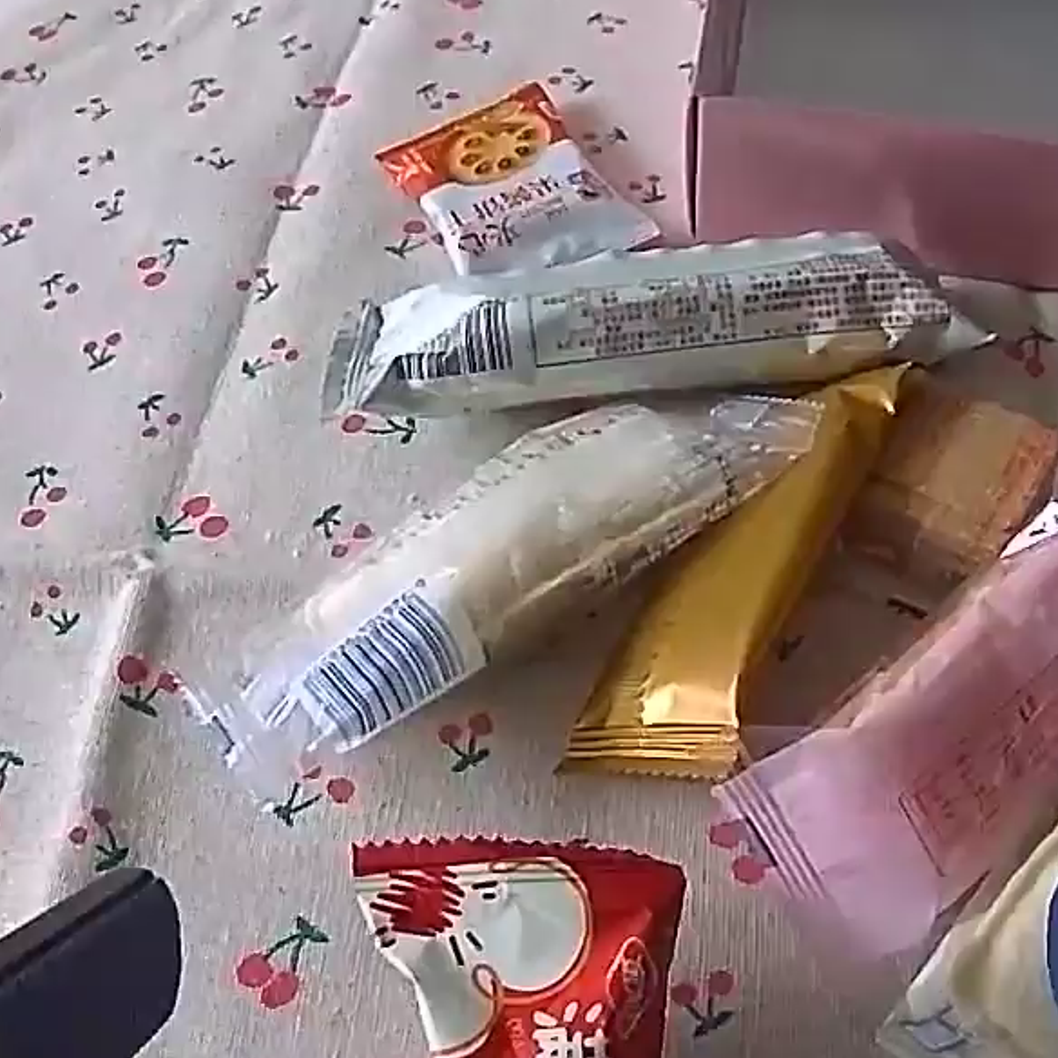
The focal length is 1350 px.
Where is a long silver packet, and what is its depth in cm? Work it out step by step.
Position in the image: (808, 310)
Edges: (330, 358), (948, 297)
Span in the image = √((948 - 330)² + (358 - 297)²) = 621 px
Actual span ≈ 13.9 cm
Depth = focal length × actual span / span in the image = 1350 × 13.9 / 621 = 30.2 cm
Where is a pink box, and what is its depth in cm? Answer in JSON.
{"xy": [1020, 57], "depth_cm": 38.2}
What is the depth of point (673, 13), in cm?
39.7
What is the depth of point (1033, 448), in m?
0.262
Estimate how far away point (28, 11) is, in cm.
42.4
